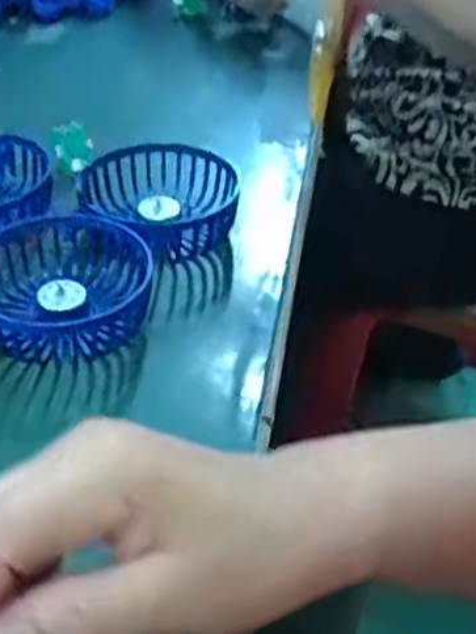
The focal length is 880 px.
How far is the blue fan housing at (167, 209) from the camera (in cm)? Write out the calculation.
Edge pixels: (77, 202), (238, 202)
Actual size ≈ 9.1 cm
Size in the image = 238 − 77 = 161 px
Depth = focal length × actual size / size in the image = 880 × 9.1 / 161 = 49.7 cm
